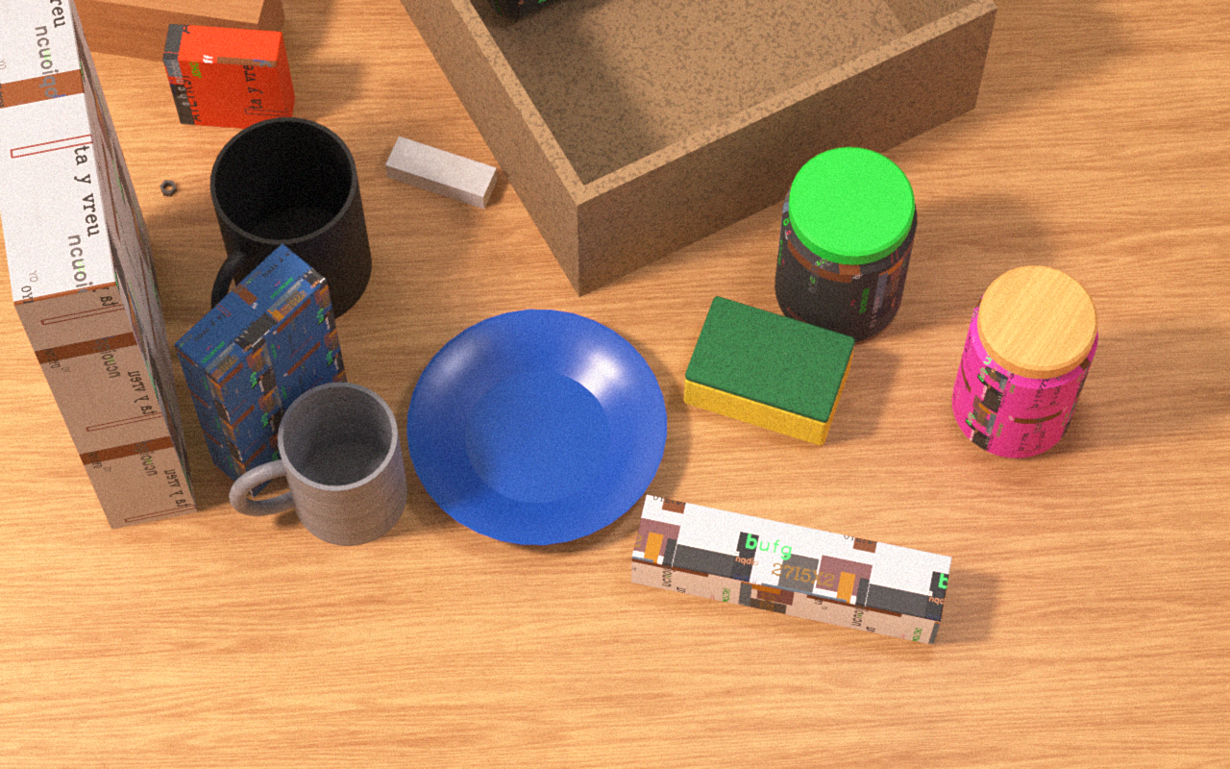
(1) Ranking the sponge at pixel (x=768, y=370) and the box at pixel (x=86, y=266) by distance from the camera, which comes out farther?
Solution: The sponge.
(2) How far back from the lens is the spot at (x=97, y=721) in metres?
Solution: 1.61 meters.
(3) What's the camera's distance to the jar at pixel (x=846, y=242) in metres?
Solution: 1.62 meters.
